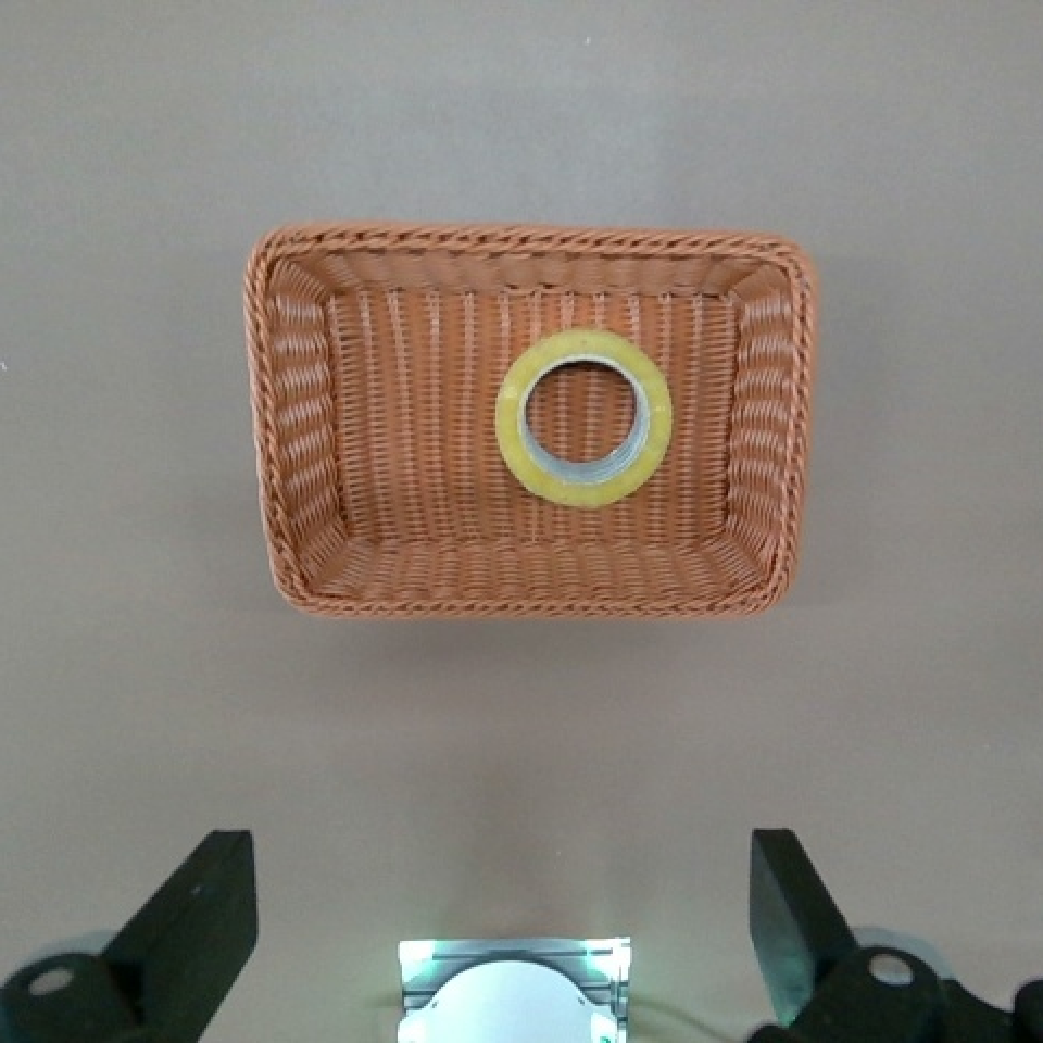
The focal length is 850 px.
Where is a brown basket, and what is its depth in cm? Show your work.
Location: (385, 327)
Edge pixels: (255, 420), (807, 420)
Size in the image = 807 − 255 = 552 px
Actual size ≈ 34.1 cm
Depth = focal length × actual size / size in the image = 850 × 34.1 / 552 = 52.5 cm
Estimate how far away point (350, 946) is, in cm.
69.3
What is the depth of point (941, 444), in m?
0.602
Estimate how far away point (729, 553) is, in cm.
59.4
